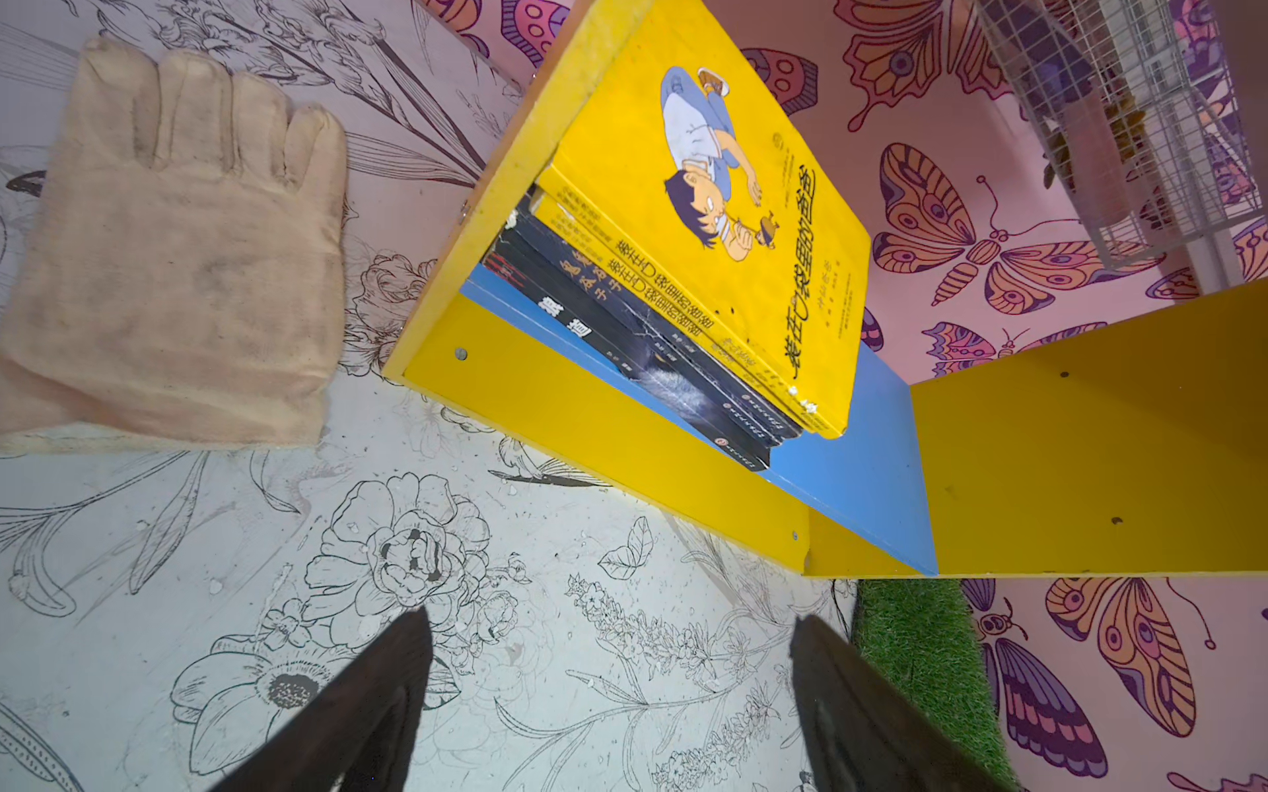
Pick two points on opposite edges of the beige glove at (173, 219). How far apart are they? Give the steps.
Actual span ≈ 23.9 cm
Edges: (169, 444), (177, 52)
Span in pixels = √((177 − 169)² + (444 − 52)²) = 392 px
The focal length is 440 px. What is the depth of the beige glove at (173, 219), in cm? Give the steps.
Distance from the camera = focal length × actual span / span in pixels = 440 × 23.9 / 392 = 26.8 cm
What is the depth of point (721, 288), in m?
0.21
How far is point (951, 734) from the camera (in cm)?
54.0
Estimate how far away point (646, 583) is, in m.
0.39
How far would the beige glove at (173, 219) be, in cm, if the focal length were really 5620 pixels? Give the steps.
Distance from the camera = focal length × actual span / span in pixels = 5620 × 23.9 / 392 = 342.6 cm
